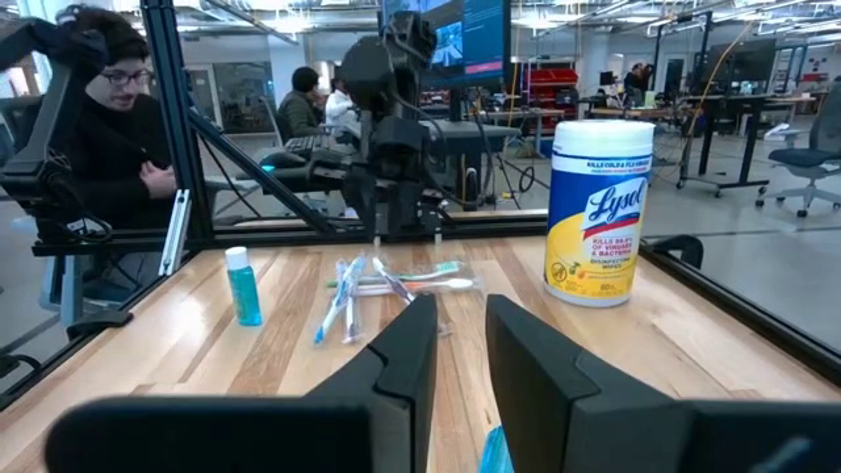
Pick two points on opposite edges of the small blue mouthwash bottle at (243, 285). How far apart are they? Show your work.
Real size ~ 9.4 cm
Edge pixels: (235, 247), (252, 325)
Apparent size = sqrt((252 - 235)**2 + (325 - 247)**2) = 80 px
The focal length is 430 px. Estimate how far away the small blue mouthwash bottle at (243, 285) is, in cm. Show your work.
Distance = focal length * real size / apparent size = 430 * 9.4 / 80 = 50.5 cm
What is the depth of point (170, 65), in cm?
65.2
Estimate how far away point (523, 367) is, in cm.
7.5
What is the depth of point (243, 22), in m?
4.827
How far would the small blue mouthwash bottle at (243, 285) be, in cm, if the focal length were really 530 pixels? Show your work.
Distance = focal length * real size / apparent size = 530 * 9.4 / 80 = 62.3 cm
